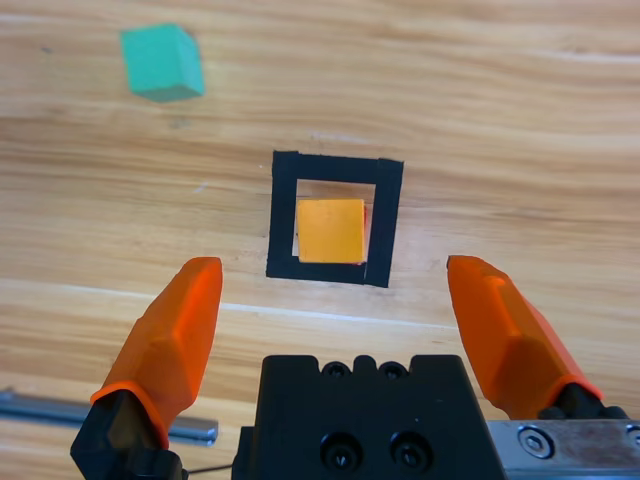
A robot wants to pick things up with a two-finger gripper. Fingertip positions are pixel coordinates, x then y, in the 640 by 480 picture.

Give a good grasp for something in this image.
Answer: [[125, 80], [219, 60]]

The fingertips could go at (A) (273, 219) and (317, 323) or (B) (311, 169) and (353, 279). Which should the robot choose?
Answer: B

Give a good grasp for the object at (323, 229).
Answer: [[287, 225], [379, 226]]

